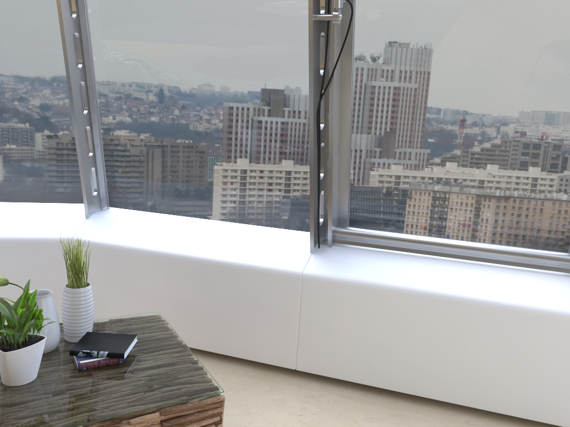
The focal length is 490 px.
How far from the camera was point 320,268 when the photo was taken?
9.02 feet

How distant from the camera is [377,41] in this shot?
2600mm

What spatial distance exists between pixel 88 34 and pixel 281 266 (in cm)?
191

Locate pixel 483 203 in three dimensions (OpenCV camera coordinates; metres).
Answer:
(1.12, -0.05, 2.78)

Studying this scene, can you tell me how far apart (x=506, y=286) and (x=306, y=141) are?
136 cm

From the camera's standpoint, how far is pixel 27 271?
3149mm

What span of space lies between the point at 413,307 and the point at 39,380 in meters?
1.74

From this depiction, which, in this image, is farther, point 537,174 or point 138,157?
point 138,157

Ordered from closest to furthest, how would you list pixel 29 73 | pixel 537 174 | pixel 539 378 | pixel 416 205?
1. pixel 539 378
2. pixel 537 174
3. pixel 416 205
4. pixel 29 73

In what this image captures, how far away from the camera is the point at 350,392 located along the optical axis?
2.72m

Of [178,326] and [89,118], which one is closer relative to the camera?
[178,326]

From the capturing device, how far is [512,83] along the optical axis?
248 centimetres

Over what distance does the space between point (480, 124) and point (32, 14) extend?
2.72 m

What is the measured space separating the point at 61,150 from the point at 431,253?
2564 mm

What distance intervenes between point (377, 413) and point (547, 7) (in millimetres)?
2138

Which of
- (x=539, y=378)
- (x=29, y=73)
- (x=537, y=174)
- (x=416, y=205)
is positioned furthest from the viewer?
(x=29, y=73)

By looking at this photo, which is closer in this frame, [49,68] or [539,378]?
[539,378]

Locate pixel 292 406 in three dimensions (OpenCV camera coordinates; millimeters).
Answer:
(39, 997, 2552)

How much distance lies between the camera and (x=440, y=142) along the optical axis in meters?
2.72

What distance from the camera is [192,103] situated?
3096 millimetres

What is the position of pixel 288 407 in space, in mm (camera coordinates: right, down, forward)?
(19, 999, 2535)

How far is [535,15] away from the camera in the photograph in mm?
2328

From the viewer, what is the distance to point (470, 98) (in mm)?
2573
